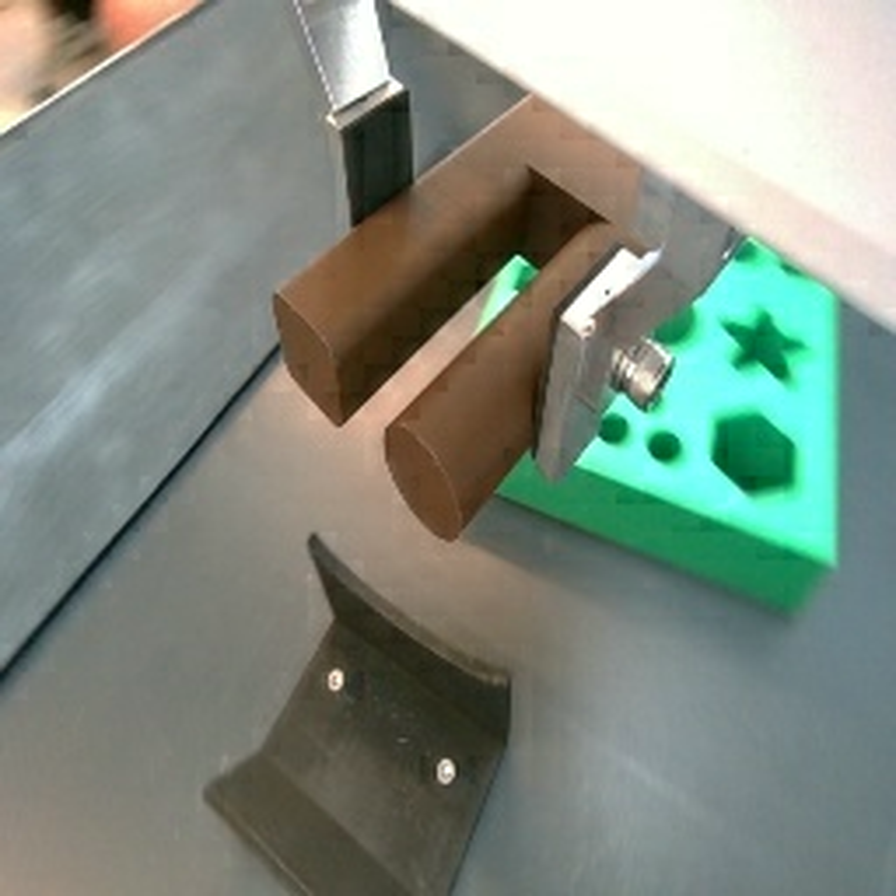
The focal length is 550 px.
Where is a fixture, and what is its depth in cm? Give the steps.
Pixel: (365, 747)
Endpoints: (288, 707), (489, 790)
Apparent size = √((489 − 288)² + (790 − 707)²) = 217 px
Actual size ≈ 12.0 cm
Depth = focal length × actual size ÷ apparent size = 550 × 12.0 ÷ 217 = 30.4 cm
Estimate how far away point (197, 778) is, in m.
0.309
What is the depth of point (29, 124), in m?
0.391
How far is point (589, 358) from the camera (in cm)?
11.1
